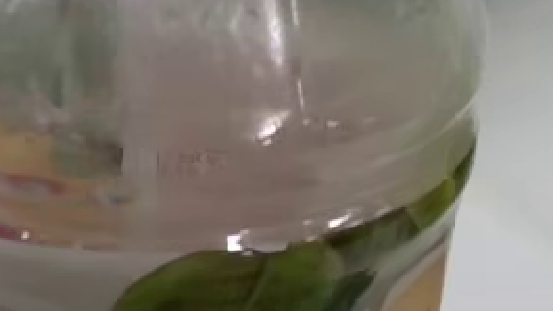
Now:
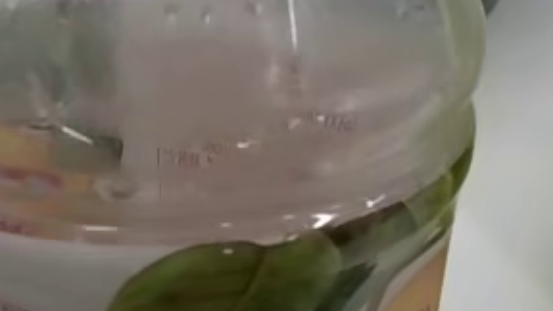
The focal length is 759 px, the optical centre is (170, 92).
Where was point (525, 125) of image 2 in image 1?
out of view
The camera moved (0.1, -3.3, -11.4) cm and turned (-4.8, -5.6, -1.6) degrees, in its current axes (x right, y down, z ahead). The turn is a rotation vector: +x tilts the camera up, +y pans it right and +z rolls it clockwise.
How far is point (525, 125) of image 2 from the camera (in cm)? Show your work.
Match in image 1: out of view, so can't triangulate
Estimated depth ~ 39.1 cm
